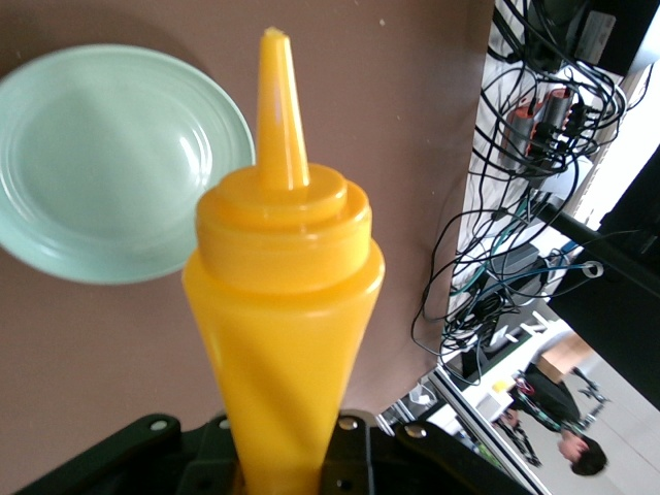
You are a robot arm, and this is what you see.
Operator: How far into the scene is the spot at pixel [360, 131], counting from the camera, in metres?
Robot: ~0.439 m
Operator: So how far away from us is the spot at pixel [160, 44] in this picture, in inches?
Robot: ~11.1 in
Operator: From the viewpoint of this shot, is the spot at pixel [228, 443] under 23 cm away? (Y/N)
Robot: Y
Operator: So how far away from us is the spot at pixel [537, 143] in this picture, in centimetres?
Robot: ~59.9 cm
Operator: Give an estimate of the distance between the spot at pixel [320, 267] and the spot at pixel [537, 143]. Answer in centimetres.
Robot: ~63.0 cm
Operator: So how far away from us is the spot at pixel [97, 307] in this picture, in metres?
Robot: ~0.389 m
